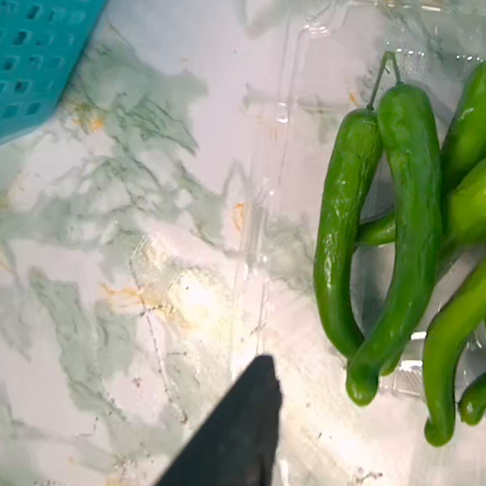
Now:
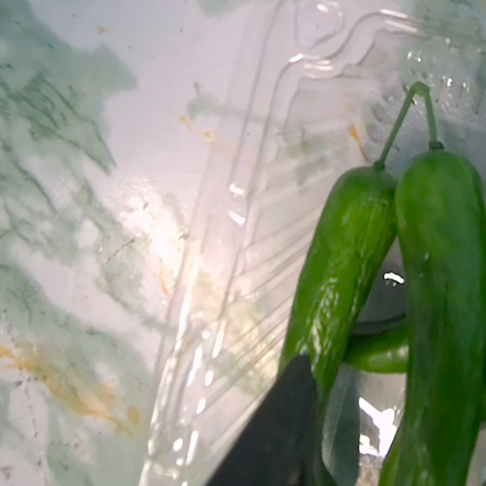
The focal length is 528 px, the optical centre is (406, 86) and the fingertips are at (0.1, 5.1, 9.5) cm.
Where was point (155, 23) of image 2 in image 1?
[217, 50]
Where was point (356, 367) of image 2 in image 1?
[365, 243]
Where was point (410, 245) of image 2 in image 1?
[389, 141]
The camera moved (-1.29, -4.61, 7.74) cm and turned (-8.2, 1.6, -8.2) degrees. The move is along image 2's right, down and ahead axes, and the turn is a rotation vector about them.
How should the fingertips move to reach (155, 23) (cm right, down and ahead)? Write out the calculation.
Same point in image 1: (217, 50)
Lens distortion: small
Corrected for the turn = (217, 50) rotated by (8.2, -1.6, 8.2) degrees = (208, -57)
Shift in y = -57 - 23 = -80 px
Pixels from centre = -57 - 86 = -143 px
Depth = (focal length * move down - pixels from centre * move ahead) / shift = (528 * (-4.61) - (-143) * 7.74) / (-80) = (-2434.08 - (-1106.82)) / (-80) = -1327.26 / (-80) = 16.6 cm
Right of the camera ≈ -7.9 cm
Down from the camera ≈ -1.8 cm
From the fingertips = (right, down, depth) - fingertips = (-7.9, -1.8, 16.6) - (0.1, 5.1, 9.5) = (-8.0, -6.9, 7.1) cm
Between the fingers? no
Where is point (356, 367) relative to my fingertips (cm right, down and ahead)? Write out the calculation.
Same point in image 1: (365, 243)
Lens distortion: small
Corrected for the turn = (365, 243) rotated by (8.2, -1.6, 8.2) degrees = (336, 156)
Shift in y = 156 - 367 = -211 px
Pixels from centre = 156 - 86 = 70 px
Depth = (focal length * move down - pixels from centre * move ahead) / shift = (528 * (-4.61) - 70 * 7.74) / (-211) = (-2434.08 - 541.8) / (-211) = -2975.88 / (-211) = 14.1 cm
Right of the camera ≈ -1.3 cm
Down from the camera ≈ 7.0 cm
From the fingertips = (right, down, depth) - fingertips = (-1.3, 7.0, 14.1) - (0.1, 5.1, 9.5) = (-1.4, 1.9, 4.6) cm
Between the fingers? no
